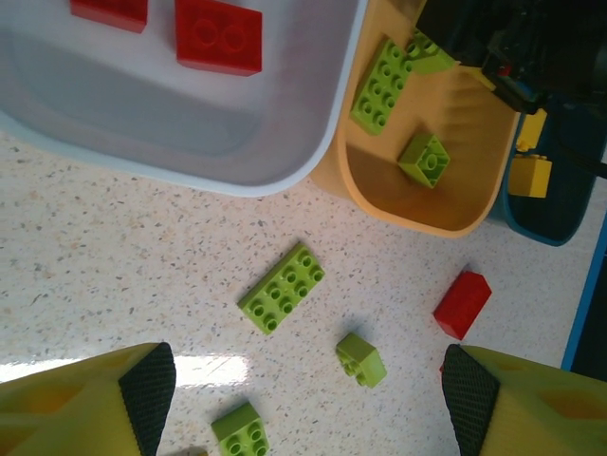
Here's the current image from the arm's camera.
Input: If the left side of the image is trimmed away right up to the gripper, is the red lego at pixel column 218, row 33 removed?
(A) yes
(B) no
Output: (A)
Input: Suppose the wrist-camera picture is spun 180 degrees. Of the red lego at pixel column 218, row 33 or the large light green lego at pixel column 291, row 279, which ends up closer to the image's top?
(A) the red lego
(B) the large light green lego
Output: (B)
